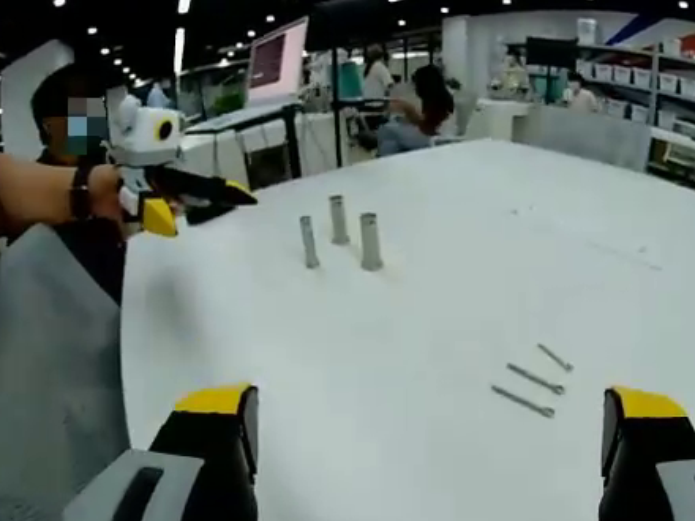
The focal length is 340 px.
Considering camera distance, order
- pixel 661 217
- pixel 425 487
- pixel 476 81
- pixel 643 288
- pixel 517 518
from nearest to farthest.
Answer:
1. pixel 517 518
2. pixel 425 487
3. pixel 643 288
4. pixel 661 217
5. pixel 476 81

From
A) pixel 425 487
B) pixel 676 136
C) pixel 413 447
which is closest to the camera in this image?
pixel 425 487

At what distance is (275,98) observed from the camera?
0.88 m

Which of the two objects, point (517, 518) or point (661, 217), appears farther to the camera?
point (661, 217)

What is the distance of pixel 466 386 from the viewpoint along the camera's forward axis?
22.7cm

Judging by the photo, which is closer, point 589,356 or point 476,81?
point 589,356

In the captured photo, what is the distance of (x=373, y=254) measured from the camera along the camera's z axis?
1.262 ft

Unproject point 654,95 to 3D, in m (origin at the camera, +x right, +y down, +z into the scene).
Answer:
(3.973, -2.254, 2.633)

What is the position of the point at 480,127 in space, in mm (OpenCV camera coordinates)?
(1449, -1509, 3328)

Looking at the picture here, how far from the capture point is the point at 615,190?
56.6 centimetres

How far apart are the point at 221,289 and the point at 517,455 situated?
0.35 meters

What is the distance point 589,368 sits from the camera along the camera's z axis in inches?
8.20

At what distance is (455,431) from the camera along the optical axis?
195mm

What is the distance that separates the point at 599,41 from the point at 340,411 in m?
5.80

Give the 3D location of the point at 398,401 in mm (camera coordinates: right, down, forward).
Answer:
(34, 103, 226)

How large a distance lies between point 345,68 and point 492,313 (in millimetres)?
1905

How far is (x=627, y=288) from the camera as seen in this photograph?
0.922ft

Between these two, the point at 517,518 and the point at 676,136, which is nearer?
the point at 517,518

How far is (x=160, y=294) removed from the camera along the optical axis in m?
0.40

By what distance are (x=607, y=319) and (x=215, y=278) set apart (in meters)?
0.45

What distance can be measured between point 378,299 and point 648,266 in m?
0.36

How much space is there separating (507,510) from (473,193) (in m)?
0.56

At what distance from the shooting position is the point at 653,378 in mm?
176
